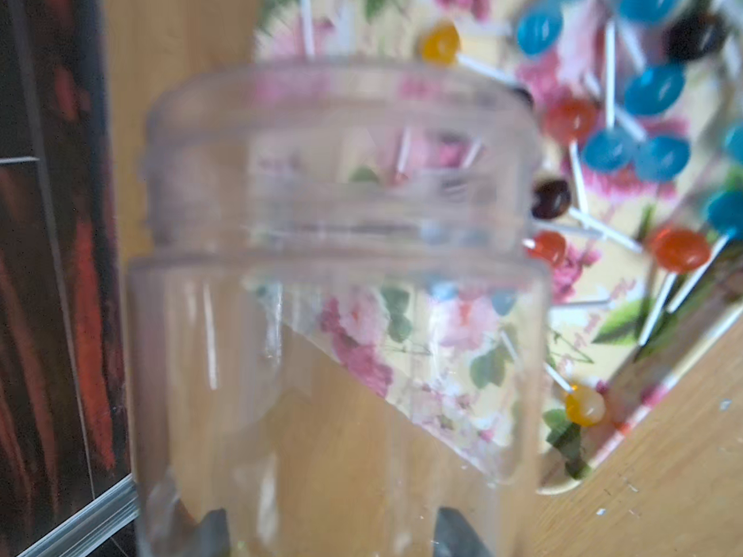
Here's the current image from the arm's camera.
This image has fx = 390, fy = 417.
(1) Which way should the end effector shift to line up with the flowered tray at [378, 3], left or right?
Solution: Right.
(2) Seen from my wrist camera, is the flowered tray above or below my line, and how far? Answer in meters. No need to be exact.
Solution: 0.12 meters up.
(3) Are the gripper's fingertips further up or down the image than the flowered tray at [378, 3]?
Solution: Down.
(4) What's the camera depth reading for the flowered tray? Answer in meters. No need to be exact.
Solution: 0.16 meters.
